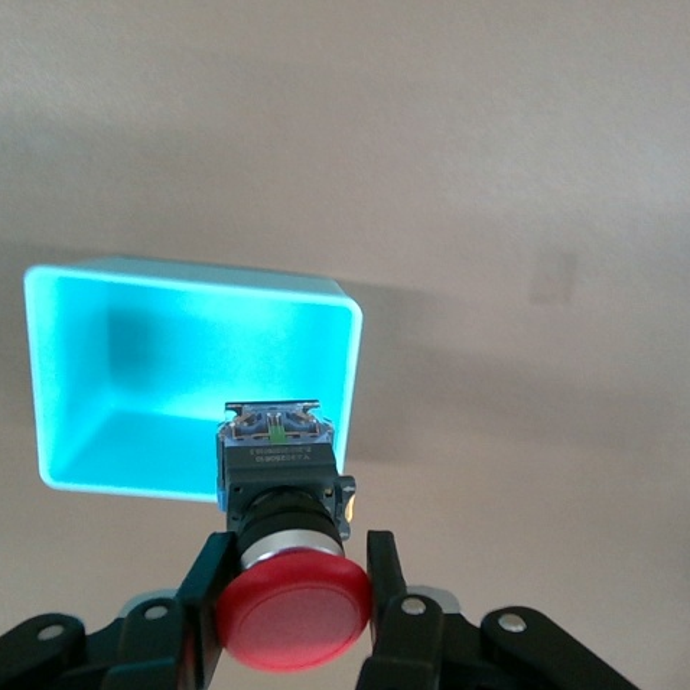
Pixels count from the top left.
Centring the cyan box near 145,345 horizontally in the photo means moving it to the right.
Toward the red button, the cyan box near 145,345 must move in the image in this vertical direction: down.
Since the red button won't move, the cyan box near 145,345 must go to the right in the image to meet it.
